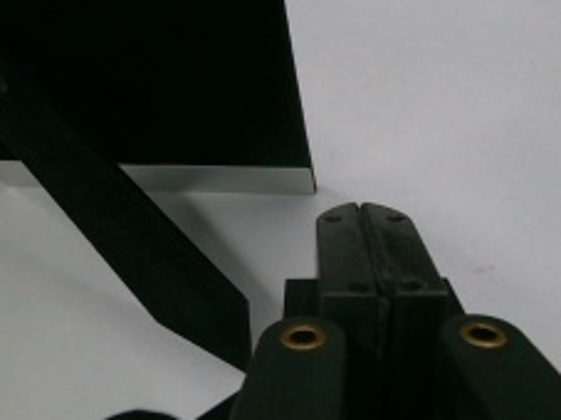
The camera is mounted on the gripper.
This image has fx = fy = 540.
Q: Depth reading at the point at <446, 38>? Round it. Use a full sentence.
A: The point at <446, 38> has a depth from the camera of 0.32 metres.
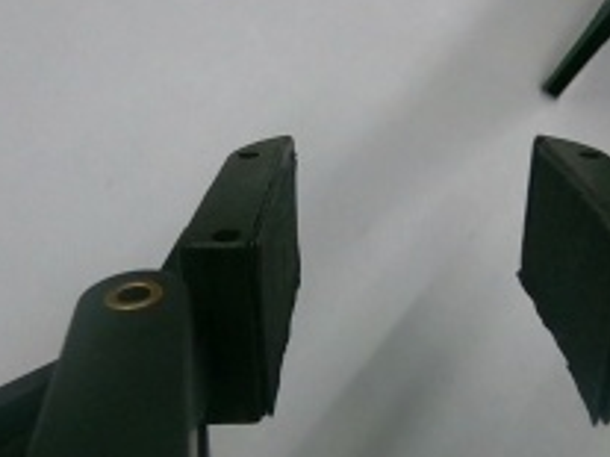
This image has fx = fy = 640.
Q: Depth reading at the point at <19, 86>? Round it. Use a full sentence.
A: The point at <19, 86> has a depth from the camera of 0.18 metres.
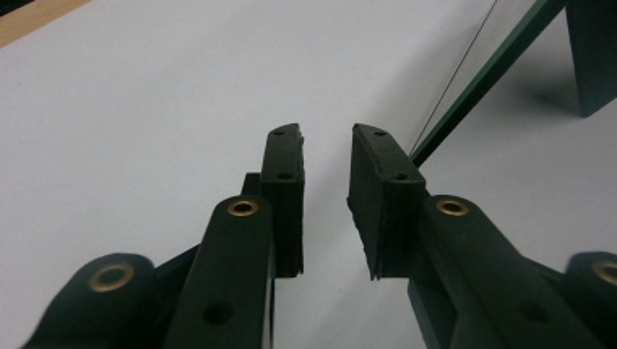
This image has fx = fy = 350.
Q: Depth reading at the point at <28, 75>? Round it. Use a full sentence.
A: The point at <28, 75> has a depth from the camera of 0.23 metres.
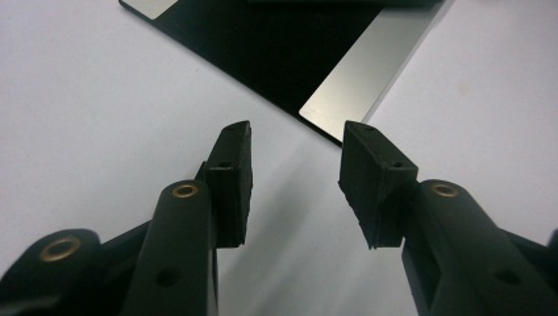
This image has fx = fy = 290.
Q: Depth reading at the point at <370, 154>? Round it. Use a full sentence.
A: The point at <370, 154> has a depth from the camera of 0.08 metres.
